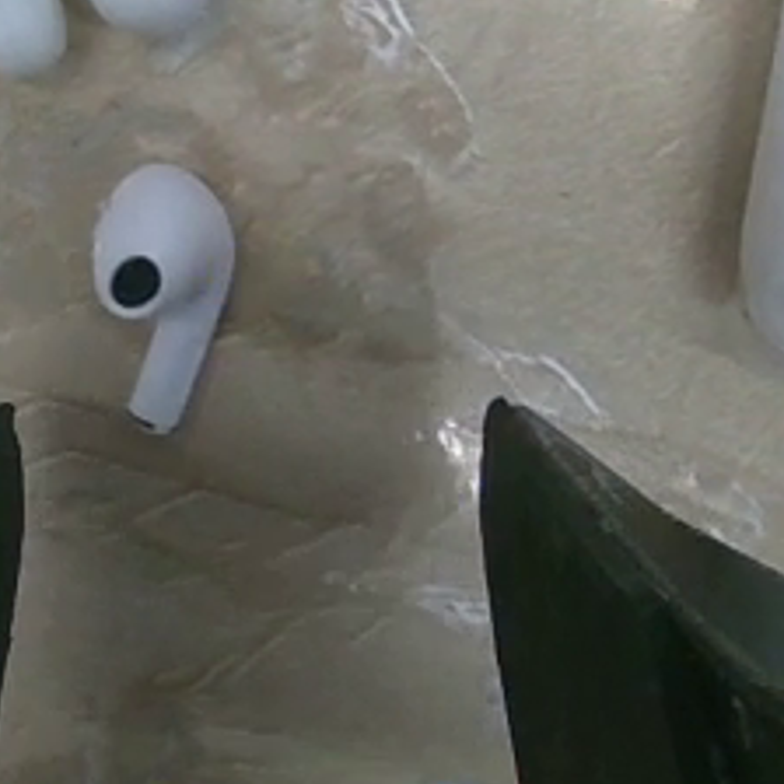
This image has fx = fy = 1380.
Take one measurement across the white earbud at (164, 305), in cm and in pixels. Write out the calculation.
Real size ≈ 3.2 cm
Edge pixels: (164, 166), (164, 432)
Size in pixels = 432 - 166 = 266 px
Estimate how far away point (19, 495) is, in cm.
14.5
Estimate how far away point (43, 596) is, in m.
0.169
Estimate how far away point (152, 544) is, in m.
0.169
